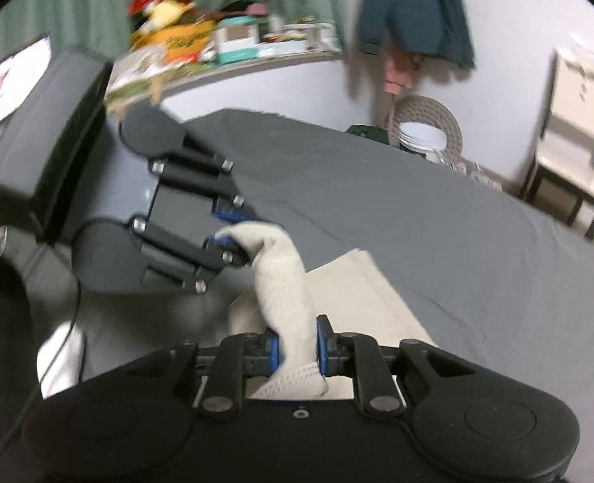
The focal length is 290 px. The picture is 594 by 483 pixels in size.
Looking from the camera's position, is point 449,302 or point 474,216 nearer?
point 449,302

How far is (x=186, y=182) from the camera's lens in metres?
0.177

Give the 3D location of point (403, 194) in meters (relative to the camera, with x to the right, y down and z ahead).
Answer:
(0.175, -0.079, 0.446)

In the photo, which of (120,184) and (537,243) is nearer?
(120,184)

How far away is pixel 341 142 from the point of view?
606 mm

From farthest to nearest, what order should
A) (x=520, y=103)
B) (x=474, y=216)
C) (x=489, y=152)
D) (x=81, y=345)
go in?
(x=489, y=152)
(x=520, y=103)
(x=474, y=216)
(x=81, y=345)

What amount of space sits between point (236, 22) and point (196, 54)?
232 mm

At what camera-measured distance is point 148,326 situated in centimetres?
29.0

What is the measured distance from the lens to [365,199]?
44.2 cm

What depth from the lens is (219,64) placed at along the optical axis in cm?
88.3

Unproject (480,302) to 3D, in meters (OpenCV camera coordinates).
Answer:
(0.215, 0.069, 0.279)

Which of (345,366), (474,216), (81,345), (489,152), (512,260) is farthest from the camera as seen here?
(489,152)

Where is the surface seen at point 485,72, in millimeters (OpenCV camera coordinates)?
(977, -903, 1054)

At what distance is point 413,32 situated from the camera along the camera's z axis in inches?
35.49

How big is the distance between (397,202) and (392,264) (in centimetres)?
13.7

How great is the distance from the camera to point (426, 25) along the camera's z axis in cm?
88.9

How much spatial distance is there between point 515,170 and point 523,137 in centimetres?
20.5

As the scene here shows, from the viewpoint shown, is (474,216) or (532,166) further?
(532,166)

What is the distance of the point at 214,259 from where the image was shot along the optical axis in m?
0.186

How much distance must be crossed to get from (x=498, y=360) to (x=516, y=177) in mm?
1521

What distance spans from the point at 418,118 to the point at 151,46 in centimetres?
141.6

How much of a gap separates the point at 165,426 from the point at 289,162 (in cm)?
53.5

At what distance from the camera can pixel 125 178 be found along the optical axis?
0.482 feet
